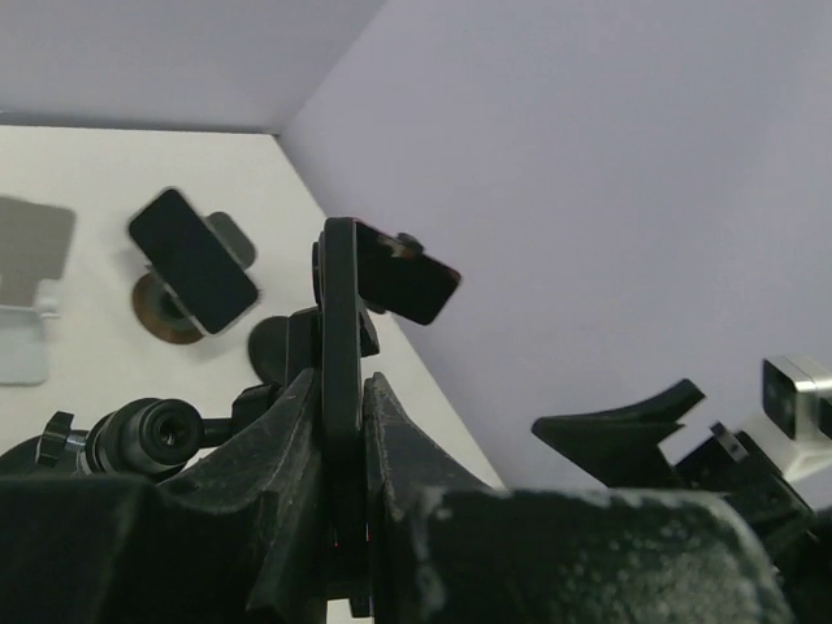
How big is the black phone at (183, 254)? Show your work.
True size ≈ 14.6 cm
Opposite edges: (144, 208), (237, 318)
Size in pixels = √((237 − 144)² + (318 − 208)²) = 144 px
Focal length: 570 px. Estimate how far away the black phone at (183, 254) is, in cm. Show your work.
Distance = focal length × true size / size in pixels = 570 × 14.6 / 144 = 57.8 cm
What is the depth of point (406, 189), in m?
0.894
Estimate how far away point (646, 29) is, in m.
0.673
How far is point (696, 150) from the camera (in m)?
0.674
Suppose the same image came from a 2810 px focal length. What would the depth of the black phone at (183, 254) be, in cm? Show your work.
Distance = focal length × true size / size in pixels = 2810 × 14.6 / 144 = 284.9 cm
